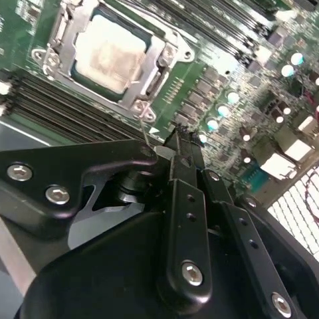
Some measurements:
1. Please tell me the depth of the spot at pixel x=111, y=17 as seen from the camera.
The distance from the camera to the spot at pixel x=111, y=17 is 173 mm.
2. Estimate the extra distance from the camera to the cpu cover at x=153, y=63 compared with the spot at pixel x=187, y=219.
Subtracting the depth of the spot at pixel x=187, y=219 from that of the cpu cover at x=153, y=63 gives 105 mm.
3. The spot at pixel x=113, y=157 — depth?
The camera sees the spot at pixel x=113, y=157 at a depth of 97 mm.
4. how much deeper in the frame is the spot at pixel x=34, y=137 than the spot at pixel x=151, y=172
Relative to the camera, the spot at pixel x=34, y=137 is deeper than the spot at pixel x=151, y=172 by 113 mm.
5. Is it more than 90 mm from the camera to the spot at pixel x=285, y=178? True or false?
true
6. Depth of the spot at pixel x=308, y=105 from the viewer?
The spot at pixel x=308, y=105 is at a depth of 197 mm.
